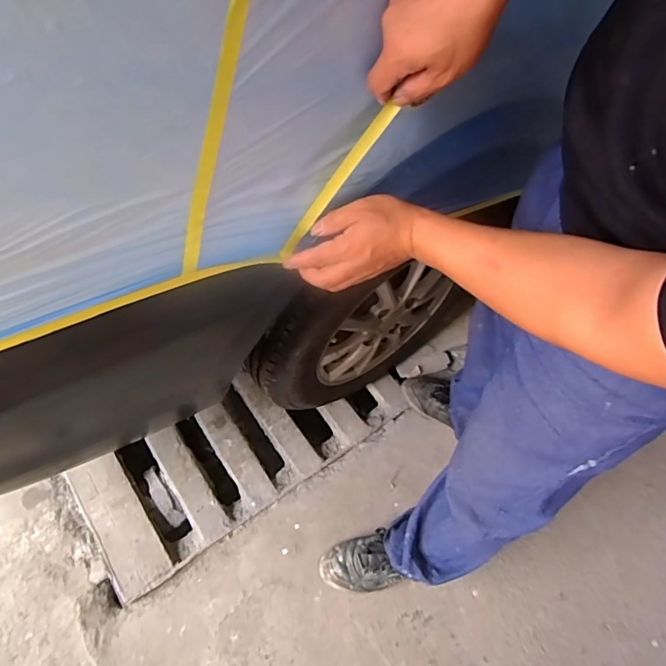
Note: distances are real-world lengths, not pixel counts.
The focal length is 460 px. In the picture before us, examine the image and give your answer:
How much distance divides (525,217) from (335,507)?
0.725m

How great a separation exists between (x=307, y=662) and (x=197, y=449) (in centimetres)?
57.3

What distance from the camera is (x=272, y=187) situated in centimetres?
44.4

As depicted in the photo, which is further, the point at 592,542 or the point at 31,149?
the point at 592,542

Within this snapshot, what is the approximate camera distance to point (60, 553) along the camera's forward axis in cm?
92.8

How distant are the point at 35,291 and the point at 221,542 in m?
0.759

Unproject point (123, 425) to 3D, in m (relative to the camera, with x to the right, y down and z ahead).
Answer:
(-0.285, 0.126, 0.623)

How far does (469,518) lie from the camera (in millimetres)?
701

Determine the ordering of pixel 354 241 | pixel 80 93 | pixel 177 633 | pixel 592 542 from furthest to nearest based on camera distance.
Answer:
pixel 592 542 > pixel 177 633 > pixel 354 241 > pixel 80 93

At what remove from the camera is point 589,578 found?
0.973 metres

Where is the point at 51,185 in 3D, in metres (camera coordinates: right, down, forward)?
(-0.200, -0.104, 0.325)

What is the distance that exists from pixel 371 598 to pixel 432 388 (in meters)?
0.491

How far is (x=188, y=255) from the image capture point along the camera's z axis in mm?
441

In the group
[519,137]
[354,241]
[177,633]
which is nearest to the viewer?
[354,241]

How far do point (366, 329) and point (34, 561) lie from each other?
2.644 feet

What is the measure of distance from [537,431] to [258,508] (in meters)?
0.688

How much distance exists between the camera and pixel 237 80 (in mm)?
346

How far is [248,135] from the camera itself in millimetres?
386

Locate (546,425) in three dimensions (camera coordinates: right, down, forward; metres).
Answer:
(0.239, 0.103, 0.512)

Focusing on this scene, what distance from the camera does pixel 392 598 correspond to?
36.93 inches

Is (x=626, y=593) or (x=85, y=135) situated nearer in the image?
(x=85, y=135)

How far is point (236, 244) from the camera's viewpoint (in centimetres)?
46.3

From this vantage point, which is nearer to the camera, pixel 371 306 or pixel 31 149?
pixel 31 149
